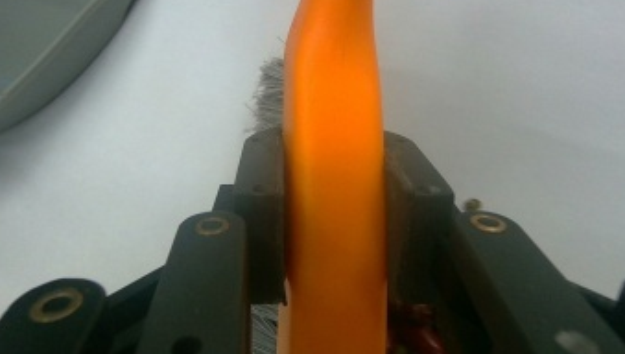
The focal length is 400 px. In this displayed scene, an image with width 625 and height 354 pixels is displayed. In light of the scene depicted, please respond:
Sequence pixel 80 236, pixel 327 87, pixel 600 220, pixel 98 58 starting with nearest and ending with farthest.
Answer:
pixel 327 87 < pixel 600 220 < pixel 80 236 < pixel 98 58

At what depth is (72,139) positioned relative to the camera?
0.615 ft

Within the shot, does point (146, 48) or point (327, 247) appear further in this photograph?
point (146, 48)

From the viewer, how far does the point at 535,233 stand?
0.417ft

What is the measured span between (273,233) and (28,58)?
0.211 metres

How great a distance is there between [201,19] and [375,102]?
132mm

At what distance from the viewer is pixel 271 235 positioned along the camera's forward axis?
0.248ft

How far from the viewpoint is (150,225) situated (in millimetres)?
165

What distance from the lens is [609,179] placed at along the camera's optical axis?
0.126 metres

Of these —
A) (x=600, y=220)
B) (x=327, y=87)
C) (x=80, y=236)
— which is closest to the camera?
(x=327, y=87)

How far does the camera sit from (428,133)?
0.144 m

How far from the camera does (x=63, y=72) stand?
0.601ft

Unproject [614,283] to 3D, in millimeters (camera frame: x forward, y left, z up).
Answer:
(119, -87, -30)

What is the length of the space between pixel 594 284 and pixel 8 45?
0.289 m

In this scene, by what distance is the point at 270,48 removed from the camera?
17.0 centimetres

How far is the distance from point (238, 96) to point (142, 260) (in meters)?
0.078

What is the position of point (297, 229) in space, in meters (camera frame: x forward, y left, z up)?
(0.084, 0.003, -0.011)

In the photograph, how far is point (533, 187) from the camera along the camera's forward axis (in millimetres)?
131

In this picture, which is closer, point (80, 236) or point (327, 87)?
point (327, 87)

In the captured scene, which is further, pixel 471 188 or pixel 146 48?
pixel 146 48

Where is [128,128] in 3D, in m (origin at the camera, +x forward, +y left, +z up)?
(0.180, 0.085, 0.023)

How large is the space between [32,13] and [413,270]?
0.808 ft

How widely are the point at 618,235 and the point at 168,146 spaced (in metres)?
0.164
